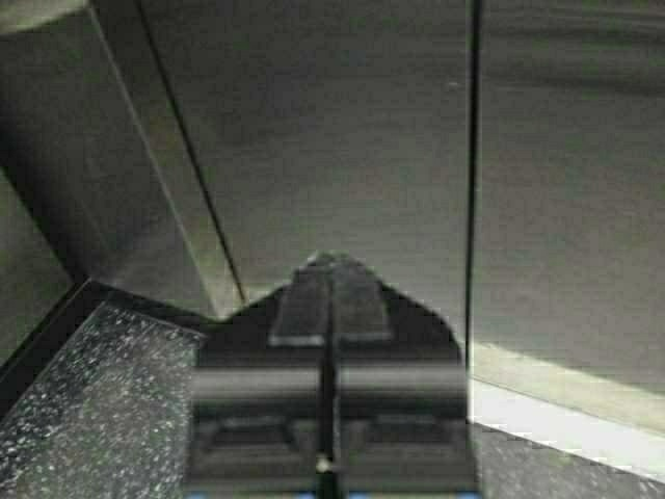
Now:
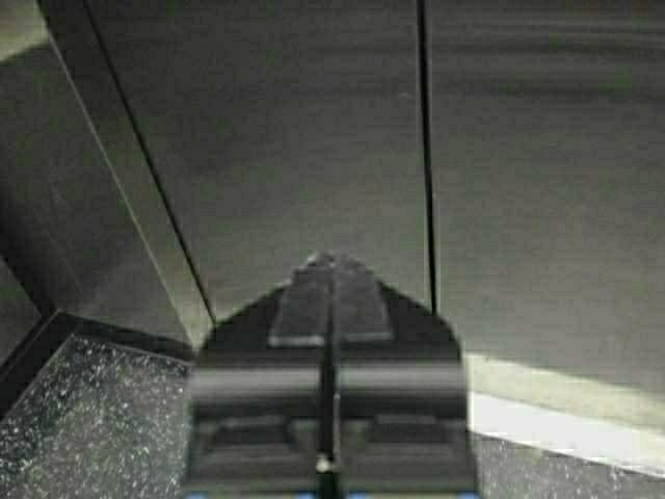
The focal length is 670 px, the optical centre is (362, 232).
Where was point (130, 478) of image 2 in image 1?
[152, 452]
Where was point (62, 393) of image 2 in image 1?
[91, 361]
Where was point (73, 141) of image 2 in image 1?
[109, 112]
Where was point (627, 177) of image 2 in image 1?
out of view
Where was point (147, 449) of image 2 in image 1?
[170, 424]
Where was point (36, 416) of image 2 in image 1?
[64, 383]
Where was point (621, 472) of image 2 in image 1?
[650, 483]
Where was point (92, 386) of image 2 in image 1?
[120, 356]
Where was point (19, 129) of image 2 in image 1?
[56, 96]
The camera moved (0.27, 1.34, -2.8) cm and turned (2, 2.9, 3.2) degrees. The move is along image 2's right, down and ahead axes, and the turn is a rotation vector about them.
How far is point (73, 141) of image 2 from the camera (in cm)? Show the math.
Same point in image 1: (109, 112)
Lens distortion: small
Without the rotation = (109, 112) rotated by (-2, -2.9, -3.2) degrees = (65, 149)
Parallax in x = 65 - 73 = -8 px, too small to triangulate
Depth ~ 88.9 cm
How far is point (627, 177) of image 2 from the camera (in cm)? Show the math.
Same point in image 1: out of view, so can't triangulate
Depth ~ 63.2 cm
